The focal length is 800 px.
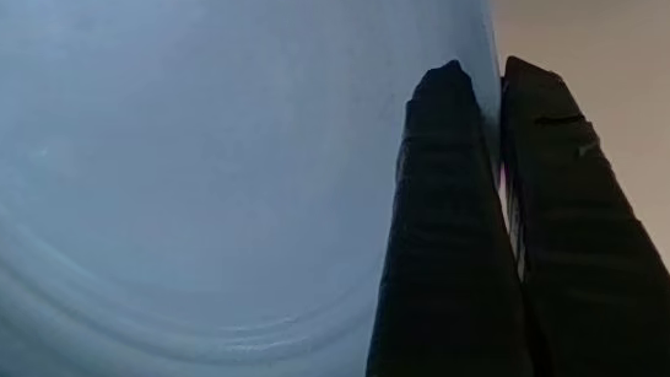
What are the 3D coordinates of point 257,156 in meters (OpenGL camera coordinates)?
(-0.017, 0.007, -0.176)

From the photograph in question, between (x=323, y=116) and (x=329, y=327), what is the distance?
0.046 m

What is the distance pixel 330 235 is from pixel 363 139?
0.081 feet

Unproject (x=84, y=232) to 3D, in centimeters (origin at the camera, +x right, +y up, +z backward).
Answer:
(-6.3, -1.1, -21.1)

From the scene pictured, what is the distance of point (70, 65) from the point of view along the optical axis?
0.627ft

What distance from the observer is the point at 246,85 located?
0.560 feet

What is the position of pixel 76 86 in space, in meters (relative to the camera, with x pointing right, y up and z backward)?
(-0.060, 0.024, -0.193)

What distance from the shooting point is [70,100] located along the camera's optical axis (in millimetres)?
195

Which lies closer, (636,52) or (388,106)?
(388,106)

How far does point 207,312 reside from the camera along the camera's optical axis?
0.198 meters

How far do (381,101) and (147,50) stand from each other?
0.192ft

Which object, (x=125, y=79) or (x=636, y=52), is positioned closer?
(x=125, y=79)

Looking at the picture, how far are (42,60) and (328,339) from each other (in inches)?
3.69

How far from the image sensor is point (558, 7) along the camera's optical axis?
12.45 inches

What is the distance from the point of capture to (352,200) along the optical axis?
0.540 ft

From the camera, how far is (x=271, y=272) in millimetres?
185

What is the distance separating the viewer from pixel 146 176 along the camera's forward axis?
0.640 feet

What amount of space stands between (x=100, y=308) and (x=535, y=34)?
0.210m

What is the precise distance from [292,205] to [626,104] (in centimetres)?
18.0

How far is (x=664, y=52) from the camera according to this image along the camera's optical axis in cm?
28.1
